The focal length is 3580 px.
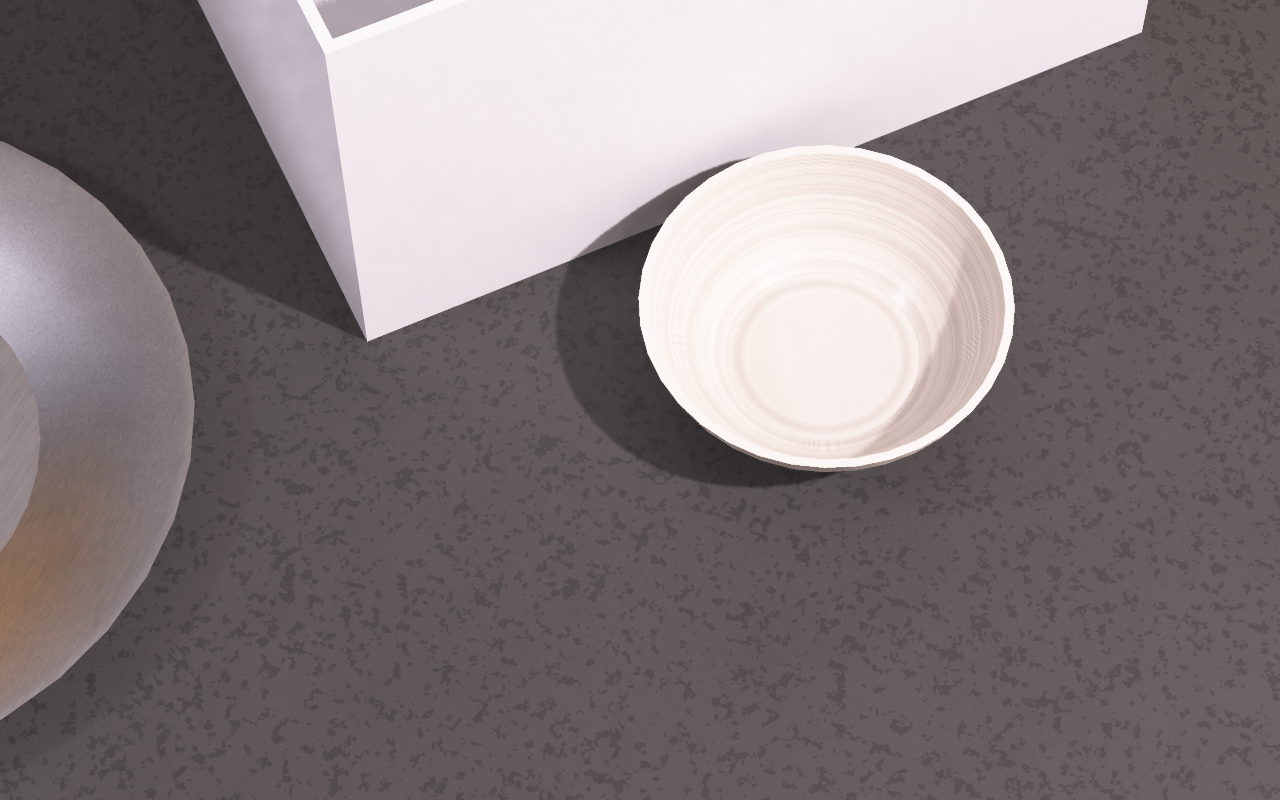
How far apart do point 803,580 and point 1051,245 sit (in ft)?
0.512

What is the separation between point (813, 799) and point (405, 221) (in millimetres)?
229

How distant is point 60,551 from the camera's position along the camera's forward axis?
1.167m

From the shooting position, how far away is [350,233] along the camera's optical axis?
1.158 metres

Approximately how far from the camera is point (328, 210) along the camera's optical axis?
1184 mm

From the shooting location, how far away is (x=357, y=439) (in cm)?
119.8

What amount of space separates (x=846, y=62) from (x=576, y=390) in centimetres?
14.3

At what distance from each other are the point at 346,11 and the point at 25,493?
0.219m

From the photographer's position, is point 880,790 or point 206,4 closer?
point 880,790

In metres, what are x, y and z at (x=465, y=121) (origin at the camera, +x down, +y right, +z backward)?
(-0.088, -0.055, -1.132)

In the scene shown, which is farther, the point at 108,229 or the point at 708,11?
the point at 108,229

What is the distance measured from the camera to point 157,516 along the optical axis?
116.3 centimetres

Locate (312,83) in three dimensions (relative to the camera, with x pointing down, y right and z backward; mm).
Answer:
(-98, -102, -1113)

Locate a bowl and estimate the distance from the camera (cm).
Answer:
(826,307), 121.8 cm

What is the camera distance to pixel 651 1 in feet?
3.683

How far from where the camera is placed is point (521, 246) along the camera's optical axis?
121.0 cm

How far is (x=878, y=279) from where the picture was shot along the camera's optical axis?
1220 mm

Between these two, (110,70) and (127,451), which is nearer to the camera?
(127,451)
